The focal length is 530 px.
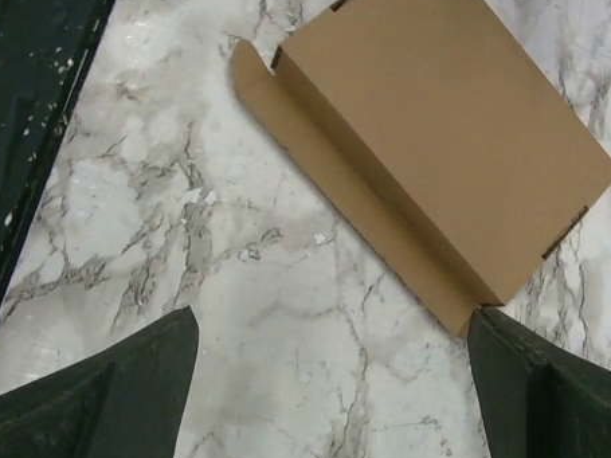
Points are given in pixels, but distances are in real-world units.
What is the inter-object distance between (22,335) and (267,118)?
0.177m

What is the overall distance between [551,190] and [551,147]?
0.028 m

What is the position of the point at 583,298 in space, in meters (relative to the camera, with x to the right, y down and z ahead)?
(0.196, 0.049, 0.353)

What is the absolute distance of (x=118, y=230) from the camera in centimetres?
30.0

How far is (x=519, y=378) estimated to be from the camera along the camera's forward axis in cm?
10.5

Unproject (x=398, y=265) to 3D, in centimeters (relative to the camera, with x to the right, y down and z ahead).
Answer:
(5.7, 2.2, 32.1)

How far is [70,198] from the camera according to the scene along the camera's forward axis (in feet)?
0.975

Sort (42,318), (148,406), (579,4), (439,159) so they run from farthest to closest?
(579,4), (439,159), (42,318), (148,406)

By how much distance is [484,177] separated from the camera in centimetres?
31.4

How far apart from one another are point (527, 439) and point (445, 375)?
9.22 inches

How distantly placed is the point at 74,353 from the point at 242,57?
193 mm

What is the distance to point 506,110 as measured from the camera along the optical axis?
0.325 m

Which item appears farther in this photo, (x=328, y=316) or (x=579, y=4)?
(x=579, y=4)

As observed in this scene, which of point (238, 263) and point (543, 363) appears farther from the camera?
point (238, 263)

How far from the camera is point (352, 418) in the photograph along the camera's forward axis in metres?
0.308

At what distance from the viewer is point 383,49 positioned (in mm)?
313

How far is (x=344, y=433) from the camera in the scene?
0.306 metres

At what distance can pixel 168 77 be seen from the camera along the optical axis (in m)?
0.319

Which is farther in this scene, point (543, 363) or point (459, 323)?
point (459, 323)

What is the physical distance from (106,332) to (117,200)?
72mm

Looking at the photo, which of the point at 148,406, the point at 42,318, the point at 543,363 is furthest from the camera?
the point at 42,318

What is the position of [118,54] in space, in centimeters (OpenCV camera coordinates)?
(-10.5, -9.9, 31.5)

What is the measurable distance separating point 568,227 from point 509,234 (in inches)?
1.74
